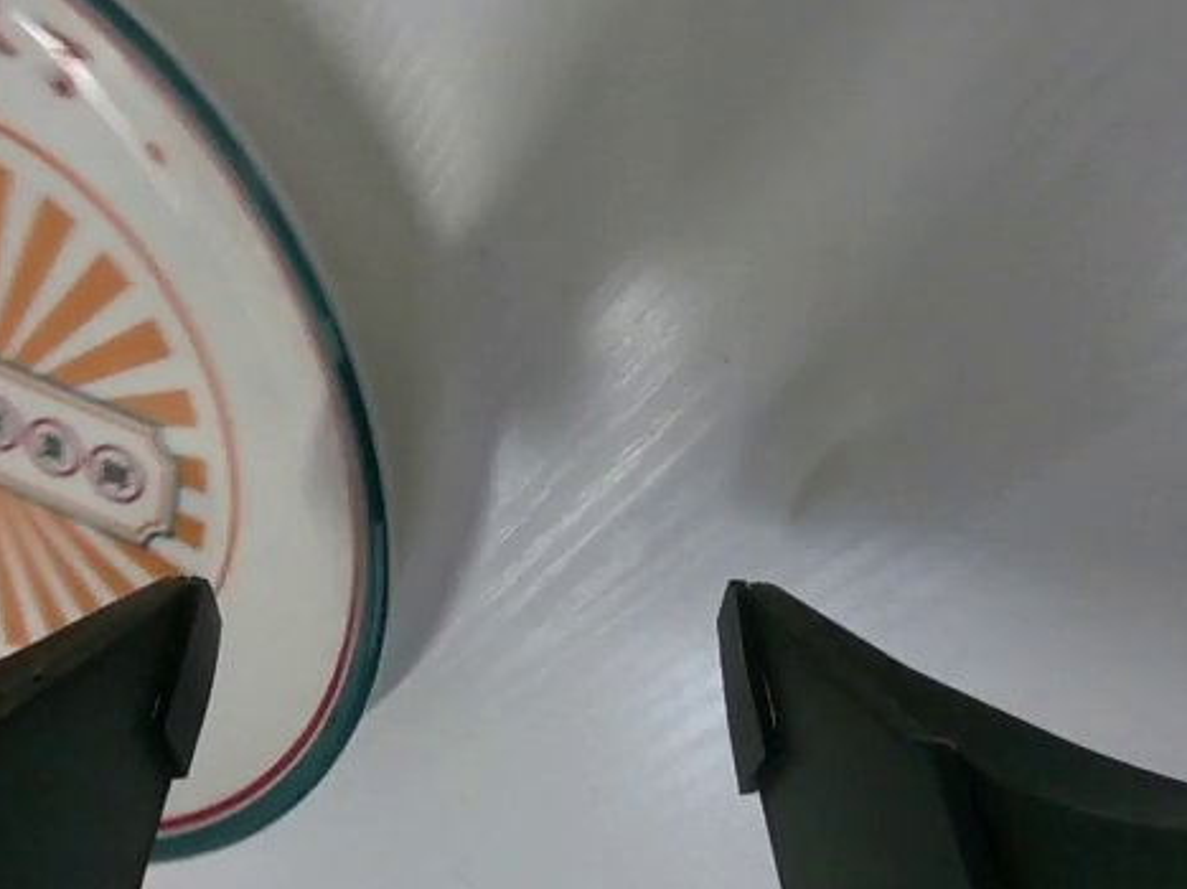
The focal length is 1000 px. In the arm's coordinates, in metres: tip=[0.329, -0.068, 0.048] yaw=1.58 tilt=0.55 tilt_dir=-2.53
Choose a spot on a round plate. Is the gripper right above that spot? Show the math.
Round plate: at (13, 364)
Where the gripper would land: (522, 527)
Offset right in the image ≈ -0.102 m
Offset up in the image ≈ 0.020 m
Image right, in the arm's axes = (cos(yaw), sin(yaw)) = (cos(1.58), sin(1.58)) = (-0.009, 1.000)
Image up, in the arm's axes = (-sin(yaw), cos(yaw)) = (-1.000, -0.009)
Move = offset right × image right + offset up × image up = -0.102 × (-0.009, 1.000) + 0.020 × (-1.000, -0.009) = (-0.019, -0.102) m
New position = tip + move = (0.329, -0.068) + (-0.019, -0.102) = (0.310, -0.170) m
Distance to move = √((-0.019)² + (-0.102)²) = 0.104 m
Lined up (within 0.02 m)? 0.104 ≥ 0.02, so no
